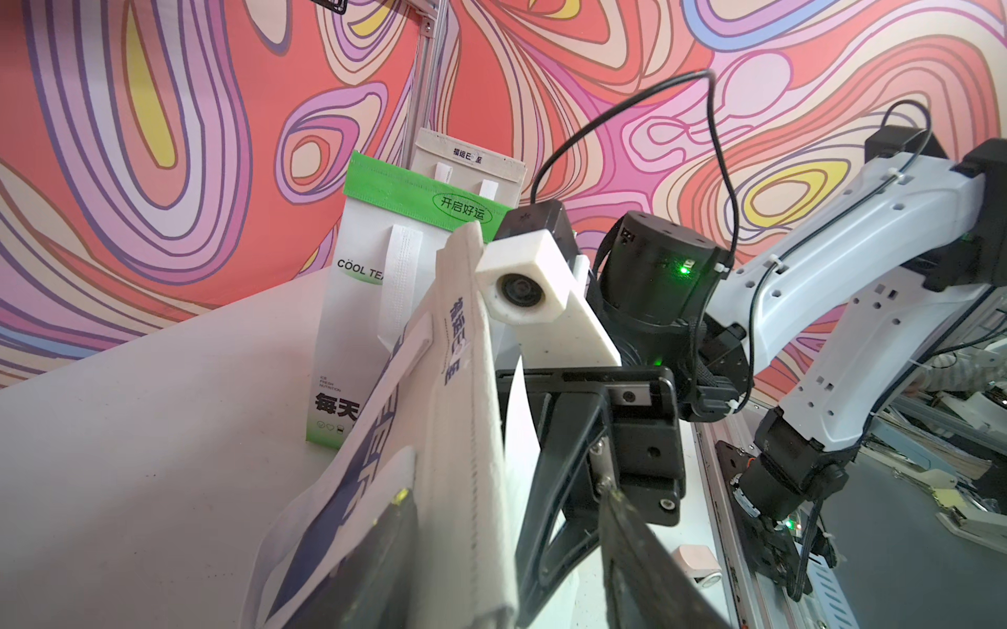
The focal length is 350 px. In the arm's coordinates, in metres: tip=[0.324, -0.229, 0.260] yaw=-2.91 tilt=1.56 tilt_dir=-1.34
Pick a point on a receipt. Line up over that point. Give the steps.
Receipt: at (515, 425)
Where the gripper would land: below the picture
Gap right in the picture ≈ 0.006 m
Gap up in the picture ≈ 0.038 m
Picture right, in the arm's axes = (cos(yaw), sin(yaw)) = (cos(-2.91), sin(-2.91)) = (-0.973, -0.230)
Picture up, in the arm's axes = (-sin(yaw), cos(yaw)) = (0.230, -0.973)
Move = gap right · picture right + gap up · picture up = 0.006 · (-0.973, -0.230) + 0.038 · (0.230, -0.973) = (0.003, -0.038) m
Target = tip + move = (0.324, -0.229) + (0.003, -0.038) = (0.327, -0.267) m
Length of the move = √(0.003² + (-0.038)²) = 0.038 m
Lined up before the move (within 0.02 m)? 0.038 ≥ 0.02, so no
